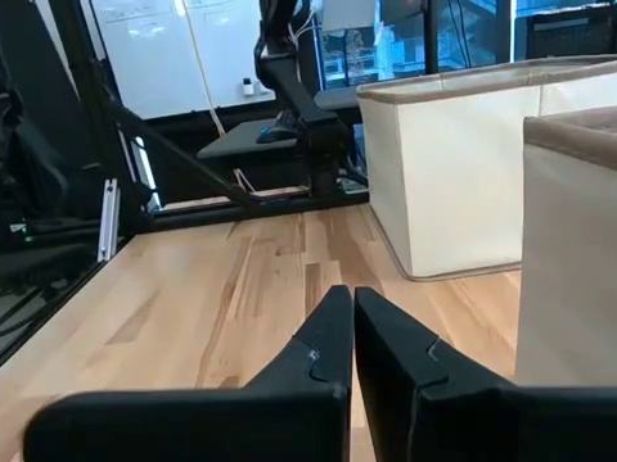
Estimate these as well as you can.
* **viewer distance to pixel [332, 26]:** 317.9 cm
* **sensor-to-pixel [390, 308] distance:** 9.0 cm
* **larger camera distance pixel [339, 77] or pixel [94, 361]:** pixel [339, 77]
* **dist pixel [94, 361] to pixel [339, 77]:** 324.1 cm
* **distance from camera to pixel [581, 30]:** 212.1 cm
* **pixel [459, 90] depth (from camera):** 41.1 cm
